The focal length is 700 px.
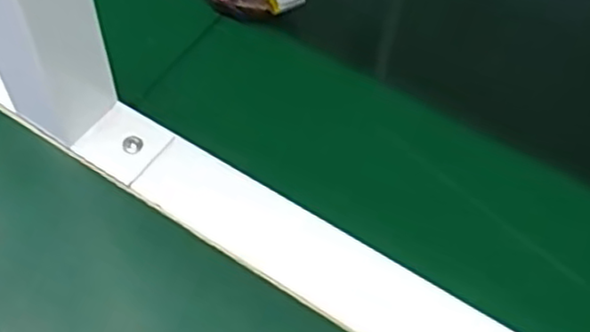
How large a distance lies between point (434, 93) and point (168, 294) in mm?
810

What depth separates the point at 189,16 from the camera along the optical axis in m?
0.413

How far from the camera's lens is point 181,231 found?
336 mm

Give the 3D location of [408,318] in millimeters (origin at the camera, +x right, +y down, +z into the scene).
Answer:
(77, 103, 487)

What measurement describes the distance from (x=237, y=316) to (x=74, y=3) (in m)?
0.158

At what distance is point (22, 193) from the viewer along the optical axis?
34.2cm

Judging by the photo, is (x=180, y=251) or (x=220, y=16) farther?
(x=220, y=16)

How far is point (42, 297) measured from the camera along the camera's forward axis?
0.313 m

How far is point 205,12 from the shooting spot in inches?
16.42

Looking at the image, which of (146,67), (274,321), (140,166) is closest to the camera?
(274,321)

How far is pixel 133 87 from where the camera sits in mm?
383

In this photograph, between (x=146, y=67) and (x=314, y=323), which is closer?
(x=314, y=323)

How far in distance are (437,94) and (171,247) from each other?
0.794 meters

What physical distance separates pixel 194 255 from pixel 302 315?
5.8 centimetres

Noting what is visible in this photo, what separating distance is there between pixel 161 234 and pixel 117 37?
12.6 centimetres

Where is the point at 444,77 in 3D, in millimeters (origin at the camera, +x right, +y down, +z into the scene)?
(223, -133, 1056)

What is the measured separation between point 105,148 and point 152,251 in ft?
0.215

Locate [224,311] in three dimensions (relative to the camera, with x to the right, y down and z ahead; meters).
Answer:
(-0.032, 0.065, 0.311)

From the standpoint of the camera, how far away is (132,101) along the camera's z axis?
38.1 centimetres

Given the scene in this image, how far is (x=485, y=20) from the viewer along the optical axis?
3.321 feet

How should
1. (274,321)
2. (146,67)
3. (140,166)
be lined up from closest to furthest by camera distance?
1. (274,321)
2. (140,166)
3. (146,67)

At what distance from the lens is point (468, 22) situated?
3.345ft

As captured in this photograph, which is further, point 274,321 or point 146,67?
point 146,67
